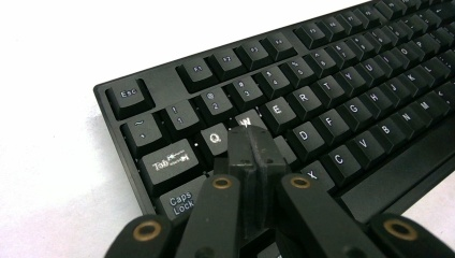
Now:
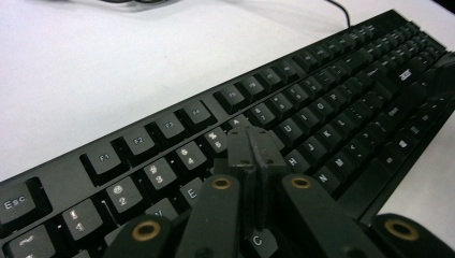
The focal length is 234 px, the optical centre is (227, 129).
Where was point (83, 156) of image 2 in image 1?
[178, 67]
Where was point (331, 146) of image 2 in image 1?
[414, 89]
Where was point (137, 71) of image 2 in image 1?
[216, 11]
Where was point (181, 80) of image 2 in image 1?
[256, 22]
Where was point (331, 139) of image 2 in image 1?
[414, 82]
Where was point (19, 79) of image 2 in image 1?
[117, 9]
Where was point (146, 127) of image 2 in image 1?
[234, 49]
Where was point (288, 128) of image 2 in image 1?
[368, 67]
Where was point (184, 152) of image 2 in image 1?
[268, 73]
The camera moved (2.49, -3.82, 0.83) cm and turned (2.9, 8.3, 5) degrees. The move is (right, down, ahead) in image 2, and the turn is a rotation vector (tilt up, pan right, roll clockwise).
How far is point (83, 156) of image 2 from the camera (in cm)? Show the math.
In image 1: (178, 67)
Lens distortion: small
Without the rotation = (178, 67) rotated by (-2.9, -8.3, -5) degrees = (137, 83)
Parallax in y = 83 - 156 = -73 px
Pixels from centre = 83 - 129 = -46 px
Depth = (focal length × move down - pixels from centre × move ahead) / parallax = (234 × (-3.82) - (-46) × 0.83) / (-73) = (-893.88 - (-38.18)) / (-73) = -855.7 / (-73) = 11.7 cm
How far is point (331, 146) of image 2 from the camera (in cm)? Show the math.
In image 1: (414, 89)
Lens distortion: small
Without the rotation = (414, 89) rotated by (-2.9, -8.3, -5) degrees = (360, 91)
Parallax in y = 91 - 146 = -55 px
Pixels from centre = 91 - 129 = -38 px
Depth = (focal length × move down - pixels from centre × move ahead) / parallax = (234 × (-3.82) - (-38) × 0.83) / (-55) = (-893.88 - (-31.54)) / (-55) = -862.34 / (-55) = 15.7 cm
